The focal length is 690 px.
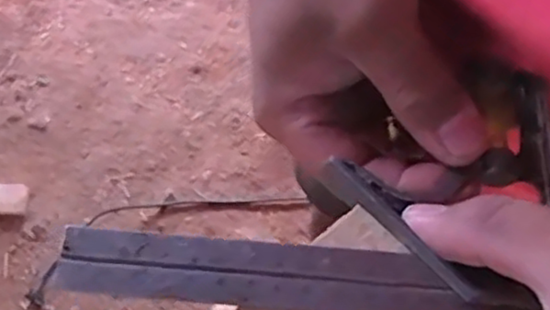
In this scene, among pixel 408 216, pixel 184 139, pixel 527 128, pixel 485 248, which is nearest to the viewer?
pixel 485 248

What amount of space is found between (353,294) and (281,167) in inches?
45.60

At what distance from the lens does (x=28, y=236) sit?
1.291m

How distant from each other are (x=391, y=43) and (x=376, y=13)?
0.012 m

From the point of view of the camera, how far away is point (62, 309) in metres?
1.212

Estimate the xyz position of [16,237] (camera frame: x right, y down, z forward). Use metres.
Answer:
(-0.497, 0.158, 1.283)

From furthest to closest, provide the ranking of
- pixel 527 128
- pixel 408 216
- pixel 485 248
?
pixel 527 128
pixel 408 216
pixel 485 248

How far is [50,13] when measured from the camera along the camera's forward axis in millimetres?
1529

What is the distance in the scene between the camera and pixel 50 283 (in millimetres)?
1238

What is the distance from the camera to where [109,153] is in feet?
4.475

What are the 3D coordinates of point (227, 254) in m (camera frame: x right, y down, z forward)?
(-0.017, 0.035, 0.242)

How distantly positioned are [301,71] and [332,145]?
0.031 metres

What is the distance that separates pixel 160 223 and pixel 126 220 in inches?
2.58

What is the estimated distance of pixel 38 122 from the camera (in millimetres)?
1394

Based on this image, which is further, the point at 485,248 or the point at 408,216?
the point at 408,216

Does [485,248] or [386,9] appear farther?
[386,9]

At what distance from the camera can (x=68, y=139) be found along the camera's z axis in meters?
1.376

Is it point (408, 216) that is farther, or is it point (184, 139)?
point (184, 139)

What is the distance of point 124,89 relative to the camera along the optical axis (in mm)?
1446

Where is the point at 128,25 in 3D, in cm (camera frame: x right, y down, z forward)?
(-32.7, -28.7, 153.3)

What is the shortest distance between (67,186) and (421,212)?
46.77 inches

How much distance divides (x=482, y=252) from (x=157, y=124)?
1222 mm

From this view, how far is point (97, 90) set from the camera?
144.1cm
